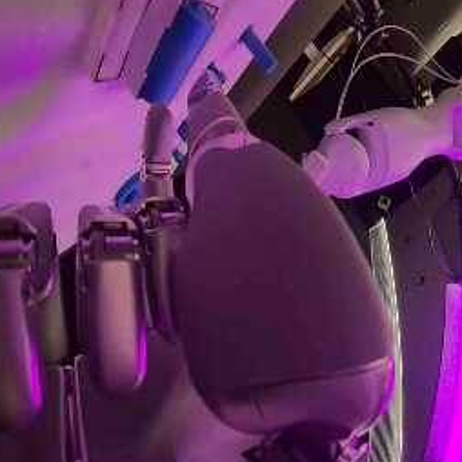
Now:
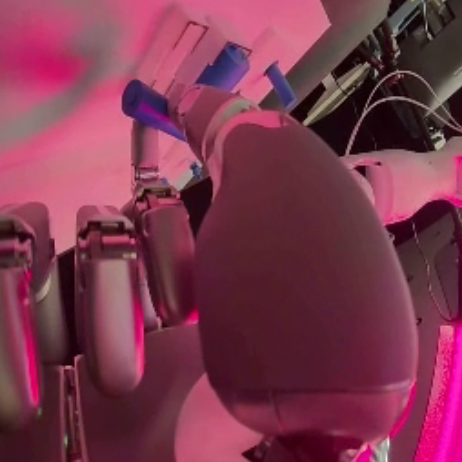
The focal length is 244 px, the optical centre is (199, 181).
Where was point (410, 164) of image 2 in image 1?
[403, 121]
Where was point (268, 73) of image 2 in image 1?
[244, 39]
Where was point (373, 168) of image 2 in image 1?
[366, 129]
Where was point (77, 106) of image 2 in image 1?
[22, 95]
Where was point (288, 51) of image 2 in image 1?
[264, 13]
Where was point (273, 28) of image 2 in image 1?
out of view
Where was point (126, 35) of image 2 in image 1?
[64, 3]
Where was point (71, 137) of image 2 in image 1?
[23, 132]
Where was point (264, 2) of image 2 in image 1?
out of view
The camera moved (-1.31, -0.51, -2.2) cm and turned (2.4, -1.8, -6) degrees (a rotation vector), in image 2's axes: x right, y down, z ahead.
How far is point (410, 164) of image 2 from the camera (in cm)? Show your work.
Match in image 1: (403, 121)
Lens distortion: too large to triangulate
Estimated depth ≈ 35.0 cm
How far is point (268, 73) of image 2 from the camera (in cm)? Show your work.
Match in image 1: (244, 39)
Lens distortion: too large to triangulate
Estimated depth ≈ 26.0 cm
